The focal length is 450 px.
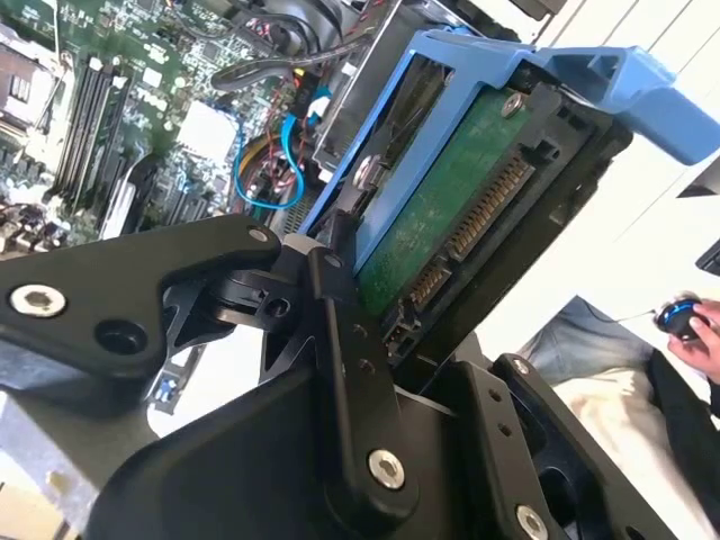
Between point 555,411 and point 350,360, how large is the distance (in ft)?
0.19

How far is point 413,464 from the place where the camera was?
6.9cm

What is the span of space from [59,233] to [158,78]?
0.20m

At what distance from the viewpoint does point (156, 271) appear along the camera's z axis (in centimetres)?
8.2

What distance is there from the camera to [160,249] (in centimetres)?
8.7

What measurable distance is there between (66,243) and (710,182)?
2.297ft

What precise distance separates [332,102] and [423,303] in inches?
9.64

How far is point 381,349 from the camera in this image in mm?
91

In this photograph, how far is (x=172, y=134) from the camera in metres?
0.41

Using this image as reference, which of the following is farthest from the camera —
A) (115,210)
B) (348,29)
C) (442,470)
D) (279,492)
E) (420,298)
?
(115,210)

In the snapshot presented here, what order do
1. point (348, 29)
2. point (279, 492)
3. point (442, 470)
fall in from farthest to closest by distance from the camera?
point (348, 29) → point (442, 470) → point (279, 492)

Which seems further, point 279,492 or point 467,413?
point 467,413

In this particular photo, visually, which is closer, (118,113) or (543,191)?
(543,191)

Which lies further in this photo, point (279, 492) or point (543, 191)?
point (543, 191)

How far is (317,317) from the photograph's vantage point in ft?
0.31

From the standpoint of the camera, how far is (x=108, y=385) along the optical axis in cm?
6.2

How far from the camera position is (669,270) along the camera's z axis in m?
0.65

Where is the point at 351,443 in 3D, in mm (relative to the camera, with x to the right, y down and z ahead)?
(-1, 26, 66)

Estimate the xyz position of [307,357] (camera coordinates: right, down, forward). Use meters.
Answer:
(-0.010, 0.018, 0.091)

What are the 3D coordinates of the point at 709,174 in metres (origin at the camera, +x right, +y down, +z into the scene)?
(0.383, -0.102, 0.481)

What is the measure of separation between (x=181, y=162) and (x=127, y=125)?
0.06 metres

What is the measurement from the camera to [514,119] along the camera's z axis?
0.321 ft
